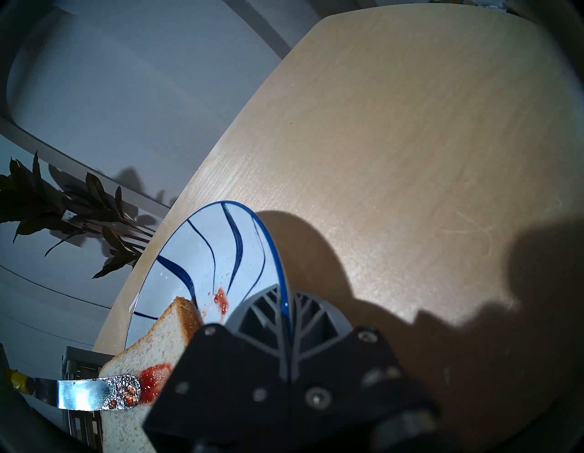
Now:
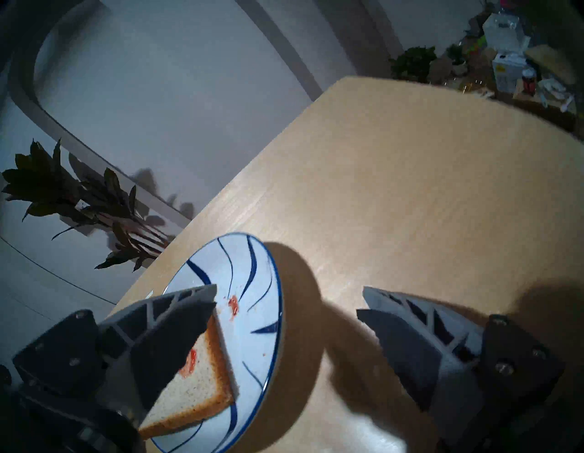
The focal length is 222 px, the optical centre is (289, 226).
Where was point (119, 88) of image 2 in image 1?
[89, 89]
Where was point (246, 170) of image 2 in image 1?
[224, 138]
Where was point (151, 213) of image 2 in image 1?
[140, 213]
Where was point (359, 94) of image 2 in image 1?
[345, 27]
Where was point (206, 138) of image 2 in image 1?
[185, 126]
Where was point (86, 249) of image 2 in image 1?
[81, 261]
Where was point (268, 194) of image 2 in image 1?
[251, 156]
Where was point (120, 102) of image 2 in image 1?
[91, 103]
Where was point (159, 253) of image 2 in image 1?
hidden
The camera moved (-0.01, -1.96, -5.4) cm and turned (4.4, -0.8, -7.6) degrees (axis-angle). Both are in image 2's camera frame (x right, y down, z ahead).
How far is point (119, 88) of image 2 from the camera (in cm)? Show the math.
In image 1: (89, 89)
Lens distortion: too large to triangulate
Depth by eye ≈ 116.0 cm
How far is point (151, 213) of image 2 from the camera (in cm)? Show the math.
In image 1: (140, 213)
Lens distortion: too large to triangulate
Depth by eye ≈ 149.3 cm
